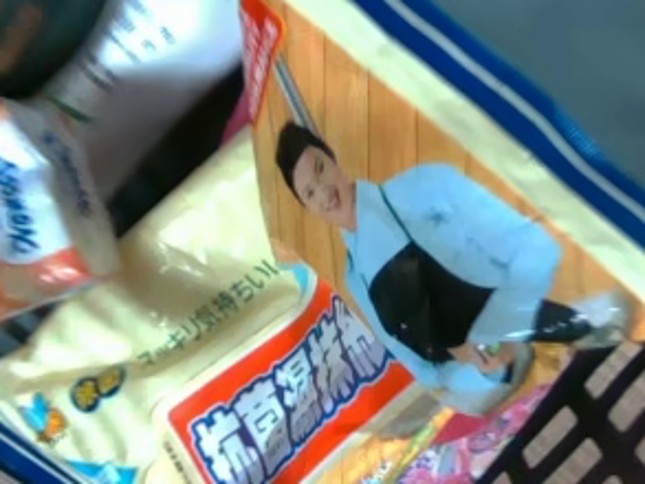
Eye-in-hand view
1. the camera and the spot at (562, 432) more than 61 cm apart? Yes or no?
No
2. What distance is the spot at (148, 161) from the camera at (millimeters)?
257 mm
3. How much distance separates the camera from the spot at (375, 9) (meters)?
0.142 m
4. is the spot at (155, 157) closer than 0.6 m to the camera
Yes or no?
Yes
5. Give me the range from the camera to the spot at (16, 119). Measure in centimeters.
19.0 cm
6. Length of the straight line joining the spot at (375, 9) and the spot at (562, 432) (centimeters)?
17.8 cm
